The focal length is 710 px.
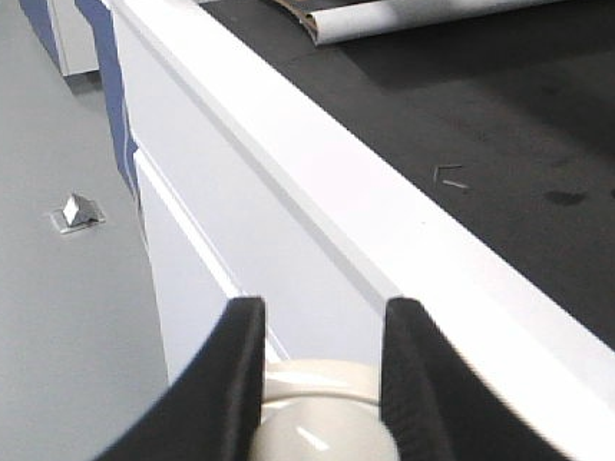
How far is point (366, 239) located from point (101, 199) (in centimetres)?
162.9

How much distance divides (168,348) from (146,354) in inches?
12.91

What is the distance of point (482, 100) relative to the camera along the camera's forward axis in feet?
1.94

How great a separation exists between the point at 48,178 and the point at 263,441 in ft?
6.80

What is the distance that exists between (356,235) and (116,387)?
3.646 feet

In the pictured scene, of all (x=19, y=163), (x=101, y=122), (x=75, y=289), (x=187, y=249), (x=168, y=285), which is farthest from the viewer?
(x=101, y=122)

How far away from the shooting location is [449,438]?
0.268 feet

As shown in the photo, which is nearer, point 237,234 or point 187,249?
point 237,234

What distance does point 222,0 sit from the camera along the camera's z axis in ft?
2.58

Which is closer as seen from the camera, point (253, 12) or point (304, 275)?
point (304, 275)

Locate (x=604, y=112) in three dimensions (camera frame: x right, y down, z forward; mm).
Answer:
(243, -97, 575)

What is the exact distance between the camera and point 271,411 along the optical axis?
0.10 m

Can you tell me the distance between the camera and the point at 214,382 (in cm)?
9.5

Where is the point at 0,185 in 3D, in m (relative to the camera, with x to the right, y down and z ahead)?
(-0.847, -0.128, 2.006)

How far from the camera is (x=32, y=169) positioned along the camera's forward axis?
207.4 cm

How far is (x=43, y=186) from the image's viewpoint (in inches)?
78.59

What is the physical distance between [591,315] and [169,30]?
1.534ft

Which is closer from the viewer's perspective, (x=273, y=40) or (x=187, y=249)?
(x=273, y=40)

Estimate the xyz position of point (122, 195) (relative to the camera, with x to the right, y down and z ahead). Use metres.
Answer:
(-0.501, -0.097, 1.955)

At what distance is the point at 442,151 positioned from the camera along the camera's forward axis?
52.5 centimetres

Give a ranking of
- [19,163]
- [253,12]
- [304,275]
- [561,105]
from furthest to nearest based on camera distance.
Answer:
[19,163] > [253,12] > [561,105] > [304,275]

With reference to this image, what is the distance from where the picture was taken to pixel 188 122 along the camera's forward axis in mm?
696

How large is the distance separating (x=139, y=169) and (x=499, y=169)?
23.27 inches
